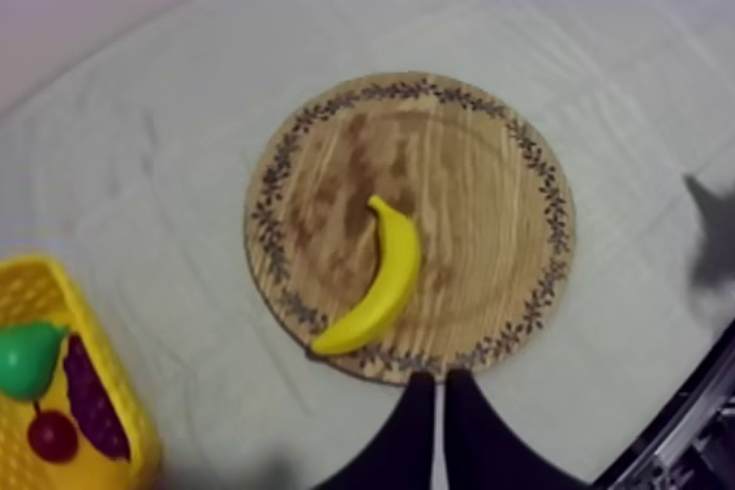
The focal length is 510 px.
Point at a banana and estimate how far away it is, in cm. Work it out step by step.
Pixel: (381, 274)
Edges: (348, 352), (403, 213)
Apparent size = √((403 - 348)² + (352 - 213)²) = 149 px
True size ≈ 13.5 cm
Depth = focal length × true size / apparent size = 510 × 13.5 / 149 = 46.2 cm
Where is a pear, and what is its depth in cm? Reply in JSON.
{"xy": [22, 360], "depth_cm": 33.0}
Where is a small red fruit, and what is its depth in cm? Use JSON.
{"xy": [52, 437], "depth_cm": 33.8}
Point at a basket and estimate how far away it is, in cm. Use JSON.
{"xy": [31, 280], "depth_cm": 34.0}
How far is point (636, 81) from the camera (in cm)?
57.5
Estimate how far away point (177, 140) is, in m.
0.482
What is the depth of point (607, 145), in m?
0.538
